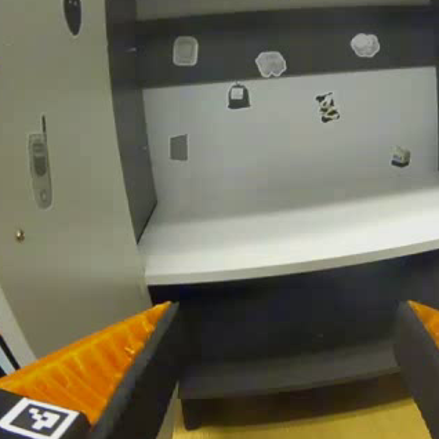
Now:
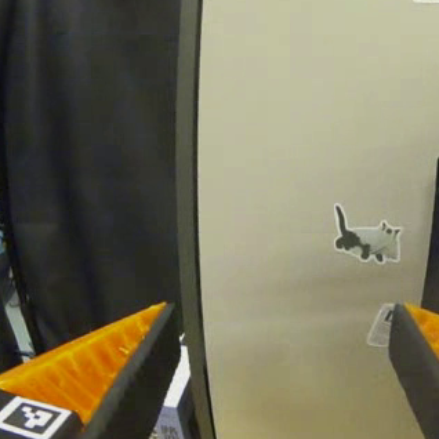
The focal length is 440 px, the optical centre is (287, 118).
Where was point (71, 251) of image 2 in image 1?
hidden
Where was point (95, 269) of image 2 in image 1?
hidden
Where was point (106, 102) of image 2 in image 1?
hidden
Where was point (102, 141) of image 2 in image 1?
hidden
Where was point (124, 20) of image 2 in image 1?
out of view
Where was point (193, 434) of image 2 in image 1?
hidden
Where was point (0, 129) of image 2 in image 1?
out of view
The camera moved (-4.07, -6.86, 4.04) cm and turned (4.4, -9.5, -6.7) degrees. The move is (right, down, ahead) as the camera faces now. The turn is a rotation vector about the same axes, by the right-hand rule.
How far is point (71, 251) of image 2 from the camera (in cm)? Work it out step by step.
In image 1: hidden, so can't triangulate
Depth ≈ 70.9 cm
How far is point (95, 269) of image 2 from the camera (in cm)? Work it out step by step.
In image 1: hidden, so can't triangulate
Depth ≈ 73.0 cm
